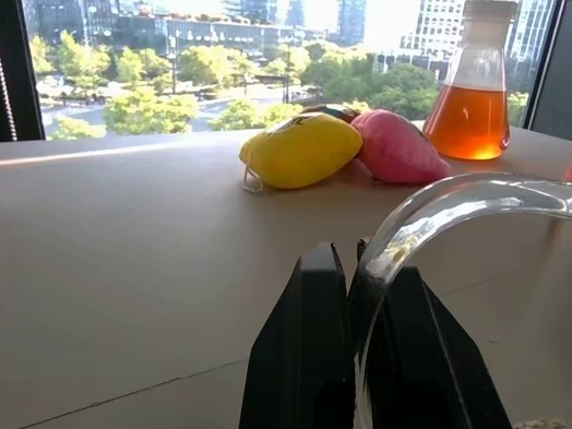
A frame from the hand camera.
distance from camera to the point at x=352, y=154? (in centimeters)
35.8cm.
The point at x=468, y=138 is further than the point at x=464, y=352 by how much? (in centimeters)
39.6cm.
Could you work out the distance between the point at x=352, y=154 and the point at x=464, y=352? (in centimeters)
30.2cm.
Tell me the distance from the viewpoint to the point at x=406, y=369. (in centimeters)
6.2cm.
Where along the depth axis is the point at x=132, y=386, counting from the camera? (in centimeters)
16.3cm.
